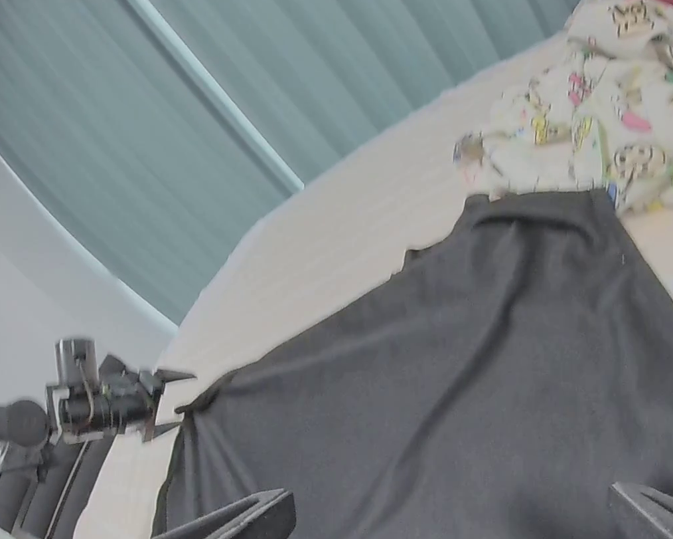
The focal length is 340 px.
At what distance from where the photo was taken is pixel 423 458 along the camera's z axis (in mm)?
179

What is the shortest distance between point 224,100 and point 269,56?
297 mm

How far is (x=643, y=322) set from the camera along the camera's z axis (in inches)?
5.17

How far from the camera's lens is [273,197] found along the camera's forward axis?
1.814 meters

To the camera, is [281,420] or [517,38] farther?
[517,38]

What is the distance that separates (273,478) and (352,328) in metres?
0.151

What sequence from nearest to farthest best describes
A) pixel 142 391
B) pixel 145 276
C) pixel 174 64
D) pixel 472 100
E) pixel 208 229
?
pixel 142 391 < pixel 472 100 < pixel 174 64 < pixel 208 229 < pixel 145 276

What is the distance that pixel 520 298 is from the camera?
0.198m

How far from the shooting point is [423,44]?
1.246 metres

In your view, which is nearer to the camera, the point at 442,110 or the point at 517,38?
the point at 442,110

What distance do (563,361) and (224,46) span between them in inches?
69.39

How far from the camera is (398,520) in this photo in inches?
6.36

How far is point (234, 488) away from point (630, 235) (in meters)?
0.402

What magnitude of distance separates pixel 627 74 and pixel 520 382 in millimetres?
288

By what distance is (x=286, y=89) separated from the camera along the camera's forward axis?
4.889ft

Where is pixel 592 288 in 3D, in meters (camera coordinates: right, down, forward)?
(0.153, 0.008, 0.170)

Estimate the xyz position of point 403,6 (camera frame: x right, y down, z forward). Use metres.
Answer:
(0.190, -1.030, 1.182)

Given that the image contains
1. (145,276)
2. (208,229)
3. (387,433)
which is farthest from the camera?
(145,276)

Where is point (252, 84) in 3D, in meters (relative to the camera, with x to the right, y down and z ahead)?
(-0.403, -0.816, 1.506)

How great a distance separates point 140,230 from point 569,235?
7.883 ft

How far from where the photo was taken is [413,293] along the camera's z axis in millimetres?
281

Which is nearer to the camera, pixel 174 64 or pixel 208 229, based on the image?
pixel 174 64

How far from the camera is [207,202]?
6.316ft
